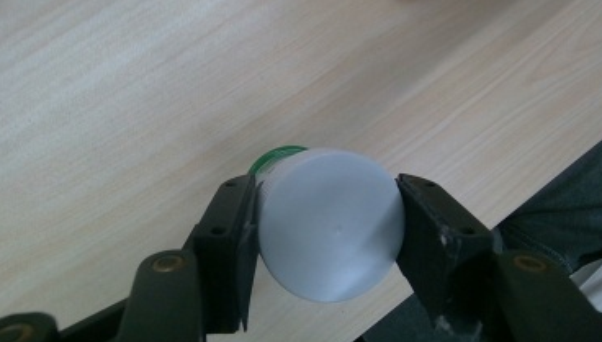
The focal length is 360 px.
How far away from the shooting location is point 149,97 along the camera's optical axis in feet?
0.534

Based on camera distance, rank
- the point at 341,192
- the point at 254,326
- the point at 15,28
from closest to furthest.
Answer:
the point at 341,192 → the point at 15,28 → the point at 254,326

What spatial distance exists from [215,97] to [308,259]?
0.113 metres

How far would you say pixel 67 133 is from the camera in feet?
0.507

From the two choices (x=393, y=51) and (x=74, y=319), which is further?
(x=393, y=51)

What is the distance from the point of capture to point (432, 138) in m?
0.214

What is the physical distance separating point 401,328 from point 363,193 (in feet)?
0.936

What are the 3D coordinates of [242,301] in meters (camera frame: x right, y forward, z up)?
(-0.013, 0.077, -0.029)

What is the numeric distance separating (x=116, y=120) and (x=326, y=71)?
0.105 metres

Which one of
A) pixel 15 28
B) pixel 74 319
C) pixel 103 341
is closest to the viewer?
pixel 103 341

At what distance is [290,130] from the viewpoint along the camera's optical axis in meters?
0.186

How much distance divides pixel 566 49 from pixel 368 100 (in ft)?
0.481

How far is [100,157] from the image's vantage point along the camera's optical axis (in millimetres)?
160

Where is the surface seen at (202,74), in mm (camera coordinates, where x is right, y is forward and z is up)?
(-47, 169, 46)

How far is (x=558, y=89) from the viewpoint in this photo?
0.238m

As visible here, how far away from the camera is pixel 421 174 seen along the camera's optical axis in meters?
0.215

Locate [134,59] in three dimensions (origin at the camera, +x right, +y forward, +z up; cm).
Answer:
(-7.5, 15.9, 5.0)

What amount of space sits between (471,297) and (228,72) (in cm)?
14.2

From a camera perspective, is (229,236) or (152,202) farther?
(152,202)

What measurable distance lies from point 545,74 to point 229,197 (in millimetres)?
237

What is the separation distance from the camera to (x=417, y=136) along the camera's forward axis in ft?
0.690

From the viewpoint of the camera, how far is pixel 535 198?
1.230 feet

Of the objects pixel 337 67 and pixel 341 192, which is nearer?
pixel 341 192
